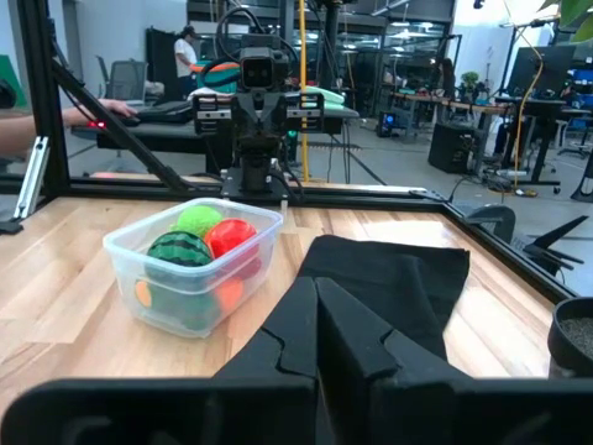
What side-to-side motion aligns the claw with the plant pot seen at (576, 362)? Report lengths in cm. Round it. 17 cm to the right
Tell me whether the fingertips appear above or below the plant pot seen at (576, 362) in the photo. Above
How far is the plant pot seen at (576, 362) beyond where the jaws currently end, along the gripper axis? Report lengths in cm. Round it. Roughly 10 cm
